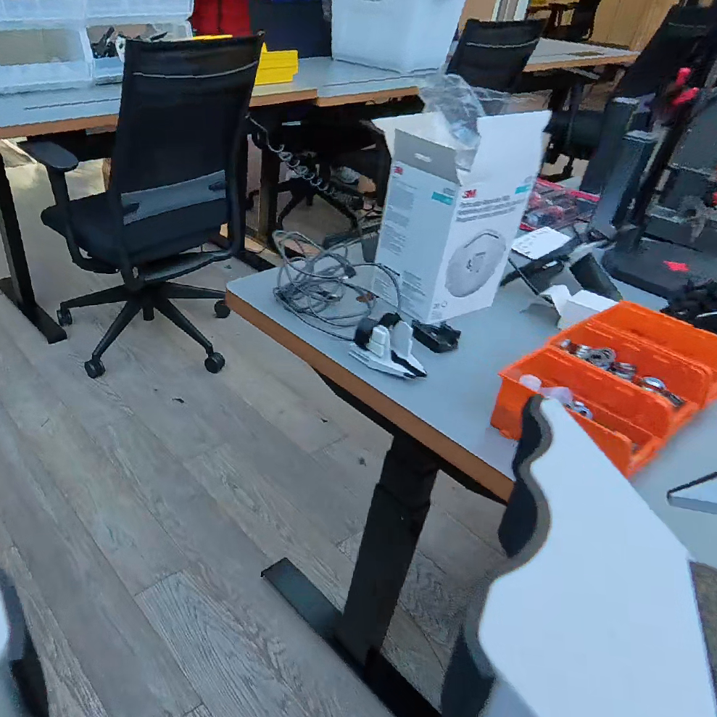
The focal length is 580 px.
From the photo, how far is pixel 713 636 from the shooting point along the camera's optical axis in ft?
0.257

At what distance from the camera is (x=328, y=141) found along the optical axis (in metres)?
2.853

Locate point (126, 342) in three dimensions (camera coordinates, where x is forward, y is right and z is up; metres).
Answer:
(2.108, -0.886, 0.048)

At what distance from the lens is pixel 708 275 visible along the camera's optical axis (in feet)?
3.902

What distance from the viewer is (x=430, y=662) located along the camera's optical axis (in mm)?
1239

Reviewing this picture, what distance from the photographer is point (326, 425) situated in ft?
6.158

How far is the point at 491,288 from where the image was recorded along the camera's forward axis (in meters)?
0.995

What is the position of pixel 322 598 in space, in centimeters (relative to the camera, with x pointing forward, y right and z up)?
(129.0, -8.9, -56.3)

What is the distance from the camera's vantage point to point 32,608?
3.751 ft

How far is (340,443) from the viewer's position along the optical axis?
1.815m

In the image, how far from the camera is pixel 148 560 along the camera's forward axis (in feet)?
4.302
